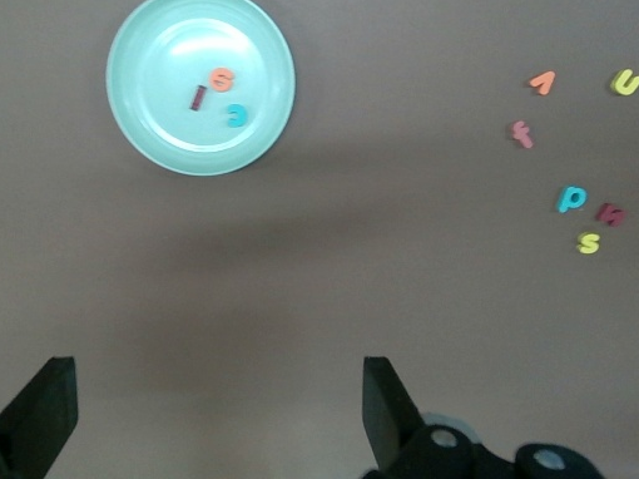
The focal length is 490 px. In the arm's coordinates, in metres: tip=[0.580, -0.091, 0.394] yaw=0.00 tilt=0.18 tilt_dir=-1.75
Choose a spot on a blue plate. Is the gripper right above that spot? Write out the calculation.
Blue plate: pixel (199, 68)
Going straight down, the gripper lands at: (253, 149)
Error right in the image ≈ -0.056 m
Error up in the image ≈ 0.087 m
Image right, in the arm's axes = (cos(yaw), sin(yaw)) = (cos(0.00), sin(0.00)) = (1.000, 0.000)
Image up, in the arm's axes = (-sin(yaw), cos(yaw)) = (0.000, 1.000)
Move = error right × image right + error up × image up = -0.056 × (1.000, 0.000) + 0.087 × (0.000, 1.000) = (-0.056, 0.087) m
Goal = tip + move = (0.580, -0.091) + (-0.056, 0.087) = (0.524, -0.004) m
Distance to move = √((-0.056)² + 0.087²) = 0.103 m
Lined up (within 0.02 m)? 0.103 ≥ 0.02, so no
